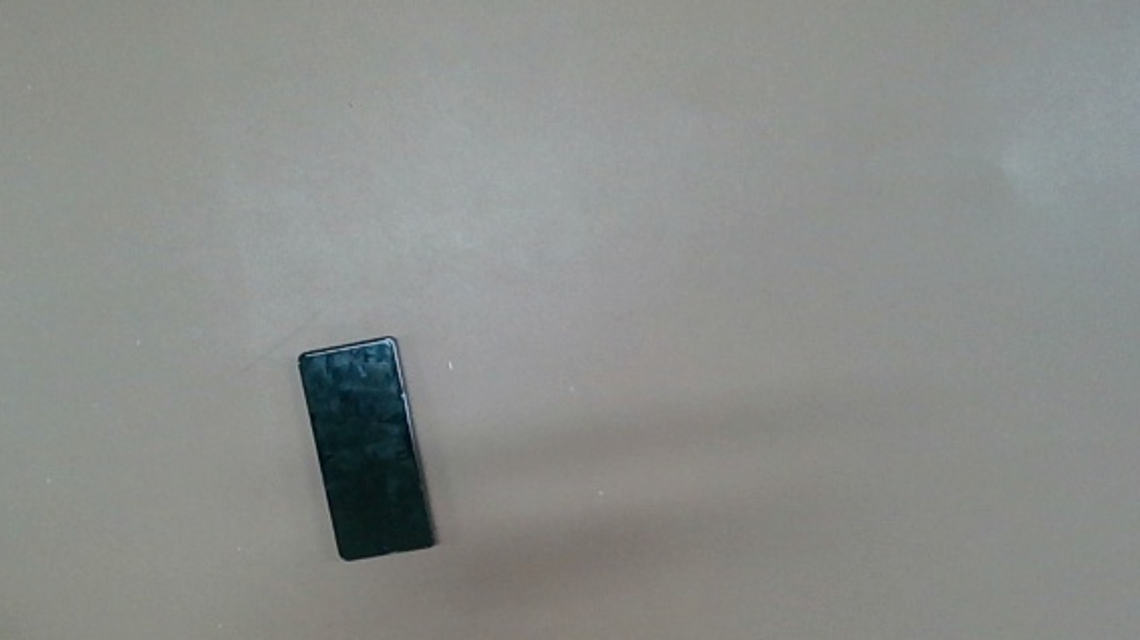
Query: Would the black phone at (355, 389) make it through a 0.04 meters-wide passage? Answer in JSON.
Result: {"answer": false}
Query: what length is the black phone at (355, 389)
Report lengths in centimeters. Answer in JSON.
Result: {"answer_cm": 15.8}
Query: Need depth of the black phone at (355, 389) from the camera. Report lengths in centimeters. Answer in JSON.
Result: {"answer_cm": 56.7}
